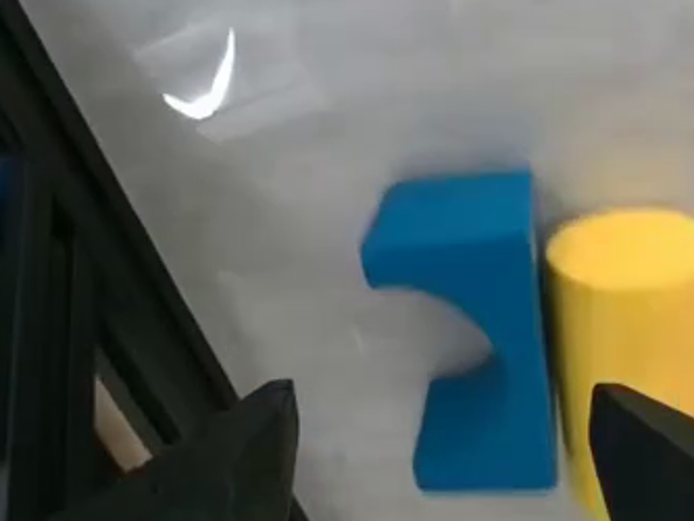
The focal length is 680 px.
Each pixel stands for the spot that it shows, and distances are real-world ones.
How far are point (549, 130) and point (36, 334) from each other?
0.11 m

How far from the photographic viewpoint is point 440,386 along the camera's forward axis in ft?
0.60

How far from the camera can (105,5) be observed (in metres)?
0.15

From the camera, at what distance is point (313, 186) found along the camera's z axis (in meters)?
0.16

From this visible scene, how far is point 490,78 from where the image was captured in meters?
0.14

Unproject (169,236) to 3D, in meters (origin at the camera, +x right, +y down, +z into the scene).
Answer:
(-0.046, -0.006, 0.181)

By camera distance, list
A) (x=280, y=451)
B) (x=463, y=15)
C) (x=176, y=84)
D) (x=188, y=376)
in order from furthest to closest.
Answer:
(x=188, y=376)
(x=176, y=84)
(x=463, y=15)
(x=280, y=451)

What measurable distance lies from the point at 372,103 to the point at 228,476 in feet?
0.32

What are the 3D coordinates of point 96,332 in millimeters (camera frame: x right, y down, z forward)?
(-60, 17, 164)

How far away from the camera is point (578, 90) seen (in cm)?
13.8

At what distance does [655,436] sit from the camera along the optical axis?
8.2 centimetres

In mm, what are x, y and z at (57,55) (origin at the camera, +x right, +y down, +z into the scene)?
(-66, -47, 160)

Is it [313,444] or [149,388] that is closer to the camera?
[149,388]

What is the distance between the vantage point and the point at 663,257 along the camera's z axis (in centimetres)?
13.1

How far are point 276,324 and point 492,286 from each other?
0.08 metres

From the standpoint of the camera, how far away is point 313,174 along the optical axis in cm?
16.2

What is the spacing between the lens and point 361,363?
0.19 meters

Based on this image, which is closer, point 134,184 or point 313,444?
point 134,184

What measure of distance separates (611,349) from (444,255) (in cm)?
4.0

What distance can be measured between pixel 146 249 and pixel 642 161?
11.7 centimetres

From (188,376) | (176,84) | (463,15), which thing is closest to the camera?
(463,15)

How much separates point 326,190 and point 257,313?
0.04 meters

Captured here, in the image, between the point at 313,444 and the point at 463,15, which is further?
the point at 313,444
